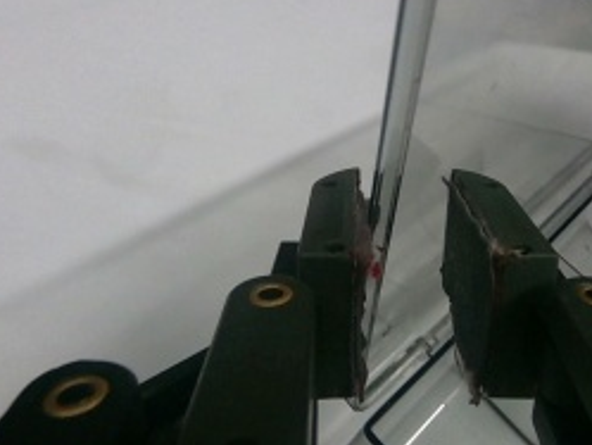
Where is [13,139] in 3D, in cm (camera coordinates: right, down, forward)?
(-11.5, -3.5, 22.3)

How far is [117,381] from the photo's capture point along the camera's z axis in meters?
0.066

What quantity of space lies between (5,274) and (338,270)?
15.3 centimetres

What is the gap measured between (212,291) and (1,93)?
0.133m

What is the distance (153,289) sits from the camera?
19.4 cm

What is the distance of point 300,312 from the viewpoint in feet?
0.235

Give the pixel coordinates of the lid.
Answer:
(519, 91)

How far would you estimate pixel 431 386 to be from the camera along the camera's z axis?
187 mm

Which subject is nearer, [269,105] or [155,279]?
[155,279]

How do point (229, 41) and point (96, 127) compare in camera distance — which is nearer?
point (96, 127)

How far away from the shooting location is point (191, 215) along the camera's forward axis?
215 millimetres

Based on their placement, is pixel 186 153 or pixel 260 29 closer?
pixel 186 153

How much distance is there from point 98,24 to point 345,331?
0.255 meters

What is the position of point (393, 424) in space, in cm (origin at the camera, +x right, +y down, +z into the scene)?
(3.4, 6.9, 17.7)

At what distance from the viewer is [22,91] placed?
9.45 inches

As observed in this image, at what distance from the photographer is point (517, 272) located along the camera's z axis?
0.074 metres

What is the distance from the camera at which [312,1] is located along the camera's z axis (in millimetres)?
328

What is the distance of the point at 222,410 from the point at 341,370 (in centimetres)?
2.9
